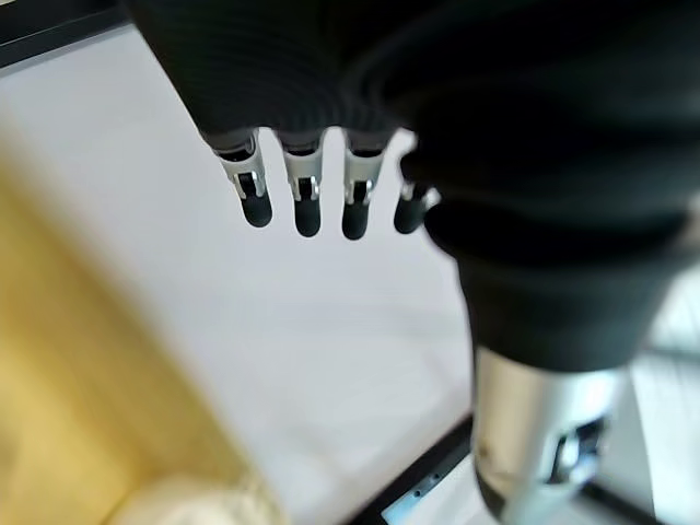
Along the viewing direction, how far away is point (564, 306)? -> roughly 55 mm
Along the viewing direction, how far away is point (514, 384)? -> roughly 67 mm
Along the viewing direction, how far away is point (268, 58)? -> roughly 60 mm
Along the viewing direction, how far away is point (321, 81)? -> roughly 64 mm
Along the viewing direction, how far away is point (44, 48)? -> roughly 235 mm
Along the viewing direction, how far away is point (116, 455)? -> roughly 242 mm
